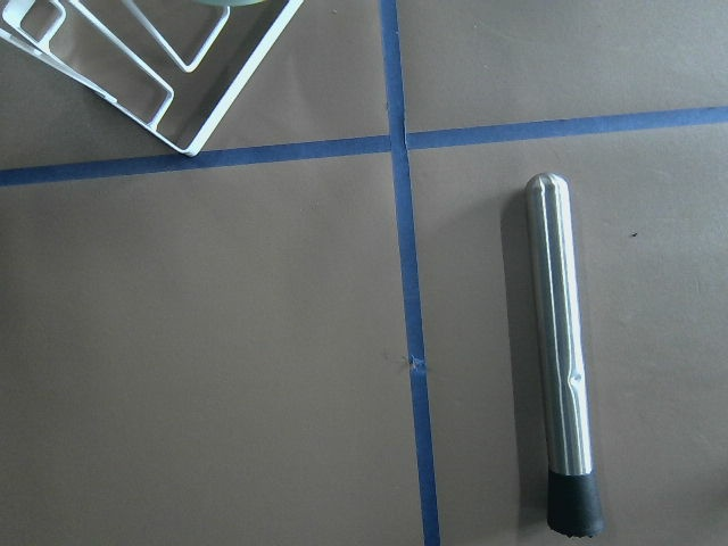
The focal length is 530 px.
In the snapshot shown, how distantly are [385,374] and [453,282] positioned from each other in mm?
70

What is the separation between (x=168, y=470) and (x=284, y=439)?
0.243 feet

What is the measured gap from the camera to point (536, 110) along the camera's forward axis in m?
0.31

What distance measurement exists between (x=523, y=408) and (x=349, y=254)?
5.60 inches

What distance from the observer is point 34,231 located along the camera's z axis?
1.042ft

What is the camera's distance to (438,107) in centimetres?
31.4

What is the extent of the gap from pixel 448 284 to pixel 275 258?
0.10m

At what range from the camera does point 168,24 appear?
0.31 m

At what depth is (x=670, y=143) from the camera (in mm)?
315

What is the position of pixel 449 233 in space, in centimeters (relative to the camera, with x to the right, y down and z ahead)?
(5.1, -2.5, 31.8)

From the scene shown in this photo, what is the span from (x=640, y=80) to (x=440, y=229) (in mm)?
147

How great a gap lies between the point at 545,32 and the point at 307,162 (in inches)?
6.28

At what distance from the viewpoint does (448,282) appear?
12.58 inches

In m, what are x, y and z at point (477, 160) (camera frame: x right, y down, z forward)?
(0.067, -0.069, 0.316)

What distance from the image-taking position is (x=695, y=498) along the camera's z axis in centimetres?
32.7

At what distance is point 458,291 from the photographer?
0.32m

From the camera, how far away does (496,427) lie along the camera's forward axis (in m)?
0.32

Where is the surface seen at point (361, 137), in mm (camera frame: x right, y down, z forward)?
(-2, -83, 315)
